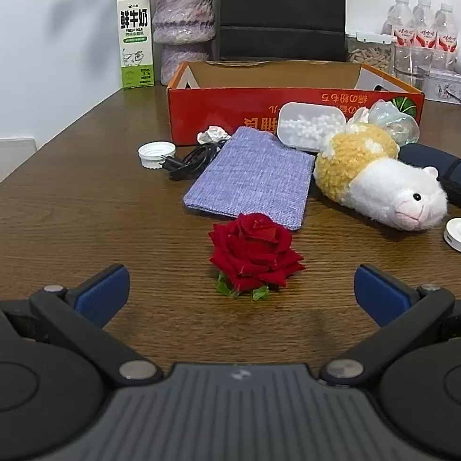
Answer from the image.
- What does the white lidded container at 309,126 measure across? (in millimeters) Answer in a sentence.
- The width across the white lidded container at 309,126 works out to 61 millimeters.
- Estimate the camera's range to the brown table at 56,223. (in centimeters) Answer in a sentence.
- The camera is separated from the brown table at 56,223 by 27.9 centimeters.
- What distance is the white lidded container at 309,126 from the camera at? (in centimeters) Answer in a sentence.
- The camera sees the white lidded container at 309,126 at a depth of 32.7 centimeters.
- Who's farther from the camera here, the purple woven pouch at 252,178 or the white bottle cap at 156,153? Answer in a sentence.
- Of the purple woven pouch at 252,178 and the white bottle cap at 156,153, the one farther from the camera is the white bottle cap.
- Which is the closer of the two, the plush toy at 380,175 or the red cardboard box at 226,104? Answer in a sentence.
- Of the plush toy at 380,175 and the red cardboard box at 226,104, the one in front from the camera's view is the plush toy.
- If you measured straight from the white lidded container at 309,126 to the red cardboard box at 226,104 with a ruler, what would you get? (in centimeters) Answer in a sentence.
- Measured point to point, the white lidded container at 309,126 and the red cardboard box at 226,104 are 10.0 centimeters apart.
